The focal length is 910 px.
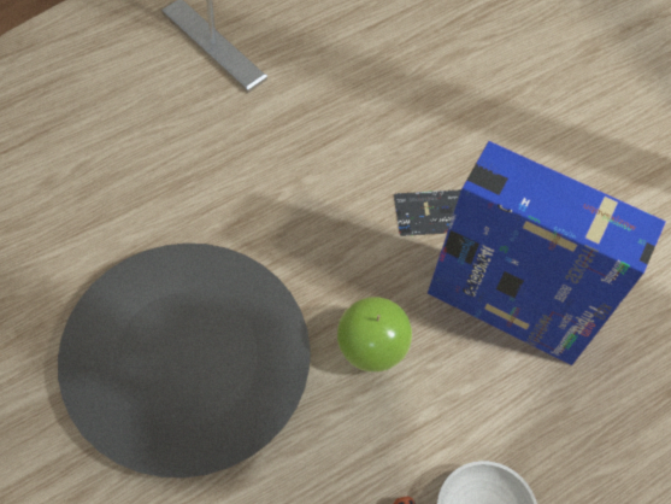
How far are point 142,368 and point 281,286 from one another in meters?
0.161

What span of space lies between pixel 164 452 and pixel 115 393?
0.261ft

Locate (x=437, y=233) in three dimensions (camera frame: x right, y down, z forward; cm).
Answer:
(11.1, -2.0, 99.0)

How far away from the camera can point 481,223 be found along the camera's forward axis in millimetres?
803

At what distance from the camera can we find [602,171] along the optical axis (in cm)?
104.1

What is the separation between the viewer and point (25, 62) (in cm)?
107.1

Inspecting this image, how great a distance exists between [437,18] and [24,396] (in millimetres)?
658

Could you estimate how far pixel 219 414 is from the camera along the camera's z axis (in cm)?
87.7

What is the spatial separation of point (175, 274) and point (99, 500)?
0.776 feet

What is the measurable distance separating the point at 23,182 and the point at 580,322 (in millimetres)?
601

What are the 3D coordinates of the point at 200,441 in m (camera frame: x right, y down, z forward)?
(-0.127, 0.179, 0.857)

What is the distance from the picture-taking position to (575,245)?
76.1cm

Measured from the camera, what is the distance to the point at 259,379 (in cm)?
89.4

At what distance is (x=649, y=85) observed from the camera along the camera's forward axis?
43.47 inches

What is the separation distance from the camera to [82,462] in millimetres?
852

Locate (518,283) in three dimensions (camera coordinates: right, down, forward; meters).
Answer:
(0.170, 0.030, 0.852)

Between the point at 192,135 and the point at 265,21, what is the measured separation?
19.0 centimetres

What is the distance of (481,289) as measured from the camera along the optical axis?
0.894 meters
